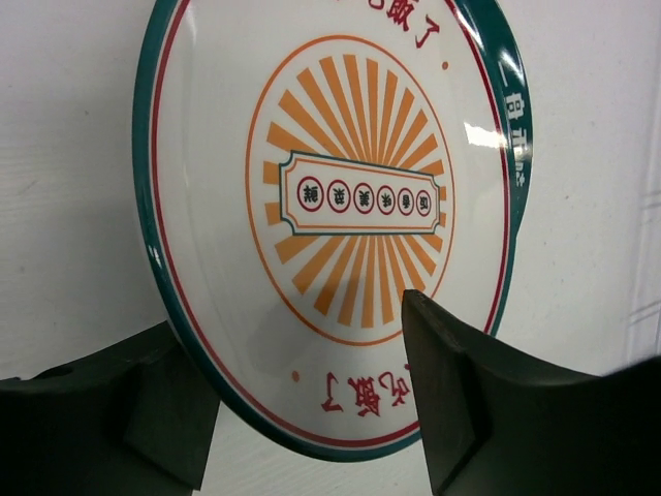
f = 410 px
Subtracting the depth of the point at column 388, row 442 from that of the point at column 502, row 237 gives 0.056 m.
Comparing the point at column 233, row 430 with the point at column 91, row 164, the object at greater depth is the point at column 233, row 430.
Of the two, the point at column 322, row 190 and the point at column 542, row 226, the one nearest the camera is the point at column 322, row 190.
The real-world distance between the point at column 91, row 164 and the point at column 322, row 190 is approximately 0.081 m.
